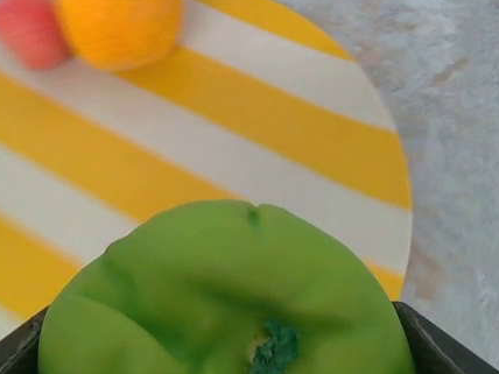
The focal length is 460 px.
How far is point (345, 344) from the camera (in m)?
0.067
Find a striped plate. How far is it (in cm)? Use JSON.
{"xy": [21, 170], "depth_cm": 22.9}
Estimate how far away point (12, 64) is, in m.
0.250
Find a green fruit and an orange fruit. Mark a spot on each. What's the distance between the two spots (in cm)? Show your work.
Green fruit: pixel (154, 336), depth ≈ 6.7 cm
Orange fruit: pixel (120, 4), depth ≈ 20.1 cm
Offset in the image plane ≈ 10.1 cm
Depth offset = 20.1 - 6.7 = 13.4 cm
Distance = √(offset in the image plane² + depth offset²) = √(10.1² + 13.4²) = 16.8 cm
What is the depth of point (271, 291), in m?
0.069
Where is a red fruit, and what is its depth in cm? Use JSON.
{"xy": [21, 19], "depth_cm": 21.9}
